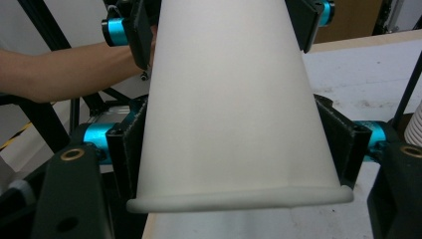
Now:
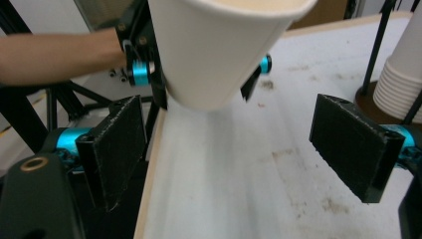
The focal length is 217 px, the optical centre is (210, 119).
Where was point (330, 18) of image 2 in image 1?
[360, 25]
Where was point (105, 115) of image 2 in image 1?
[124, 112]
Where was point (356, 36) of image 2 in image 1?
[389, 56]
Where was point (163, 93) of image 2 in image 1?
moved
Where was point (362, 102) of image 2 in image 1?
hidden
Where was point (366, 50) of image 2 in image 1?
[399, 74]
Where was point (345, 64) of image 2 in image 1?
[374, 89]
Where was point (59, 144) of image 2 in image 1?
on the gripper
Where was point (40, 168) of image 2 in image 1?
on the gripper
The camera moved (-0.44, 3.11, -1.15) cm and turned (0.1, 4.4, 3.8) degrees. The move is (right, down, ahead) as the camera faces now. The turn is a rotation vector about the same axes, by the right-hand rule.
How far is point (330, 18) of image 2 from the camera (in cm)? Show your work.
Match in image 1: (360, 25)
Lens distortion: small
With the camera's turn undone = (360, 25) rotated by (-0.1, -4.4, -3.8) degrees = (330, 21)
Disparity in y = 21 - 18 = 3 px, too small to triangulate
Estimated depth ≈ 179.7 cm
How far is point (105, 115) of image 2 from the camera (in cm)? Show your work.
Match in image 1: (124, 112)
Lens distortion: small
With the camera's turn undone = (124, 112) rotated by (-0.1, -4.4, -3.8) degrees = (104, 119)
Disparity in y = 119 - 115 = 4 px, too small to triangulate
Estimated depth ≈ 167.7 cm
